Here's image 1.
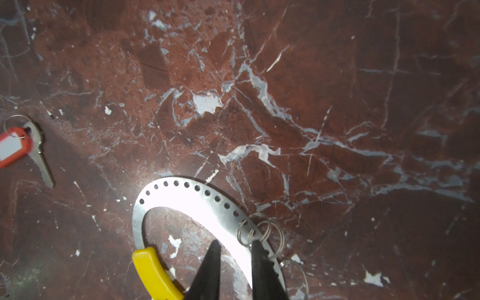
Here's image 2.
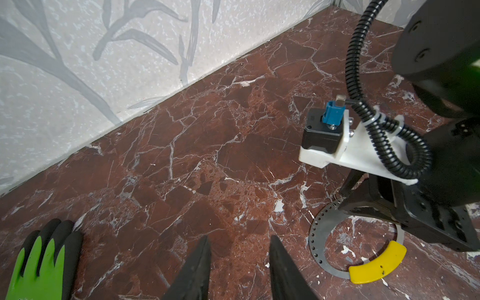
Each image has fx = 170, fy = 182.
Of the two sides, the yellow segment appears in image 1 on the left.
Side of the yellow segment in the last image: right.
